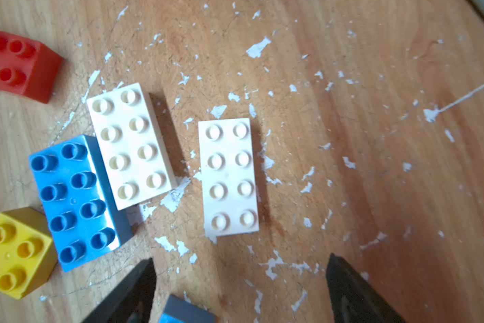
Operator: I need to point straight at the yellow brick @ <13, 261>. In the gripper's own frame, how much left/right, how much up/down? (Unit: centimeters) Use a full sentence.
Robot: The sideways and vertical offset from the gripper's axis to the yellow brick @ <13, 261> is 12.4 centimeters to the left and 2.1 centimeters down.
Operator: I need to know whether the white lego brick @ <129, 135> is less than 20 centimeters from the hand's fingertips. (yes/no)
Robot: yes
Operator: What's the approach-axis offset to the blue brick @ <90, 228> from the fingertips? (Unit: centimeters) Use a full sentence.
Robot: Moving straight along its axis, the tool tip reaches the level of the blue brick @ <90, 228> after 3.4 centimeters.
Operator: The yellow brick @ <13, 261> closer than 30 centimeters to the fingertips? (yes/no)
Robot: yes
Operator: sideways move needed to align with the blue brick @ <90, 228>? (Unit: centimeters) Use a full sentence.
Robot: Relative to the jaws, the side-to-side position of the blue brick @ <90, 228> is 8.8 centimeters to the left.
